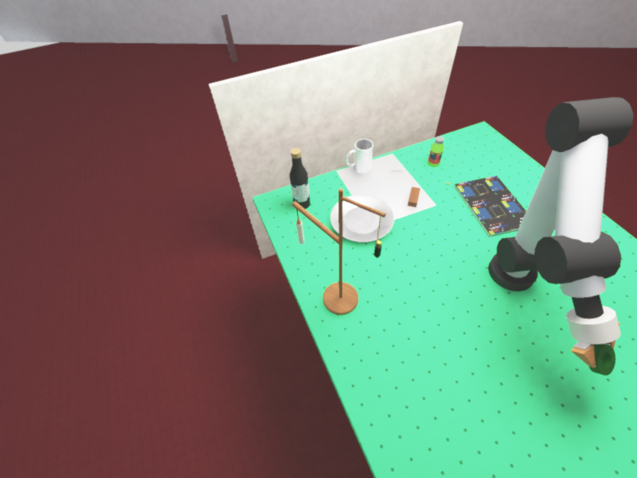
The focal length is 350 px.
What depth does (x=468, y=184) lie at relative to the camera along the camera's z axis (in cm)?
125.5

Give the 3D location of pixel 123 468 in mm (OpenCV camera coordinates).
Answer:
(-797, 936, 1430)

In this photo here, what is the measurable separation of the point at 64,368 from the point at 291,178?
1519 millimetres

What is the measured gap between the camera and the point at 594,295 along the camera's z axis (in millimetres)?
687

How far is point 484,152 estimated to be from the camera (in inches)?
54.13

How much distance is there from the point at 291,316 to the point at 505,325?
1092 mm

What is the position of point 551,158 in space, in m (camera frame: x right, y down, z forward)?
(0.506, -0.176, 0.762)

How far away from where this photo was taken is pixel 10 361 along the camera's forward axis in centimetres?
173.5

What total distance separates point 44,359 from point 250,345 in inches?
40.08

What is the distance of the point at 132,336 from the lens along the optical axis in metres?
1.784

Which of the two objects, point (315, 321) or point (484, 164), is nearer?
point (315, 321)

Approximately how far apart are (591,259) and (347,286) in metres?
0.568

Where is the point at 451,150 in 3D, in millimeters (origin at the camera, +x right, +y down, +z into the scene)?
(527, -353, 1394)

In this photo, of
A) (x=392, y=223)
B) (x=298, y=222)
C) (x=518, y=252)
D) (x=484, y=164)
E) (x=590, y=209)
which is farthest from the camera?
(x=484, y=164)

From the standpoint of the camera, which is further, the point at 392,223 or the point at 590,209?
the point at 392,223

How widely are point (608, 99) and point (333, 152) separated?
111.7 cm

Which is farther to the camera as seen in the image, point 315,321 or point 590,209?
point 315,321

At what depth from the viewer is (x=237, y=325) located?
1794 mm

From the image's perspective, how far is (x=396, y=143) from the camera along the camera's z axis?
1.794m

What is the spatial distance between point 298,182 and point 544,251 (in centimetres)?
70.3

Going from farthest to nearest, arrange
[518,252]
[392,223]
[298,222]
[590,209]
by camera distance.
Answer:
1. [392,223]
2. [518,252]
3. [298,222]
4. [590,209]

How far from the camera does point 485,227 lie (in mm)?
1131

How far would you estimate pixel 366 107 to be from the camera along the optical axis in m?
1.554
